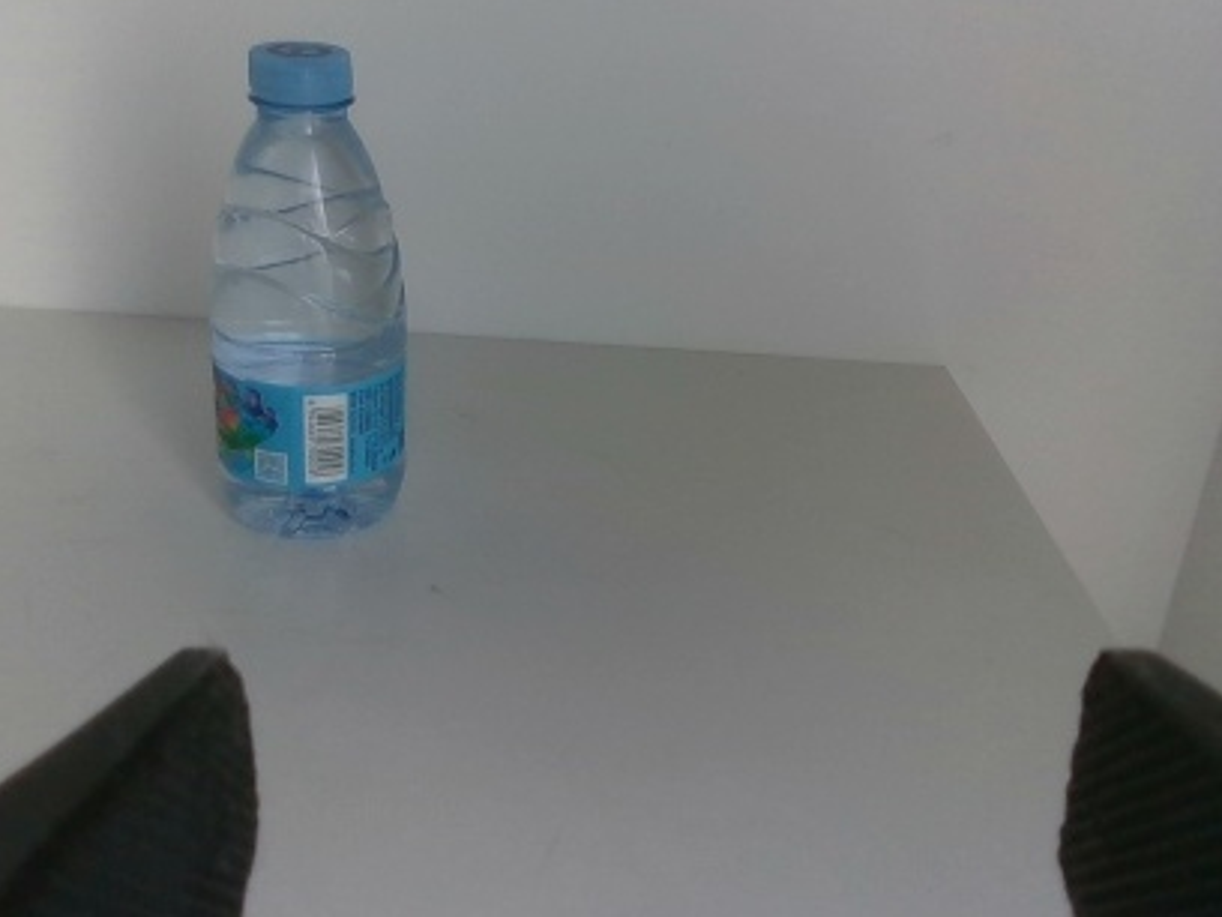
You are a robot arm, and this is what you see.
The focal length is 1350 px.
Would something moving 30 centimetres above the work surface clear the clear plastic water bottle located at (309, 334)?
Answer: yes
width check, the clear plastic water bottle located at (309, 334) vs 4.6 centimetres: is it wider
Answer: yes
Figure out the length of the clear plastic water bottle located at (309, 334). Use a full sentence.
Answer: The physical length of the clear plastic water bottle located at (309, 334) comes to roughly 17.0 centimetres.
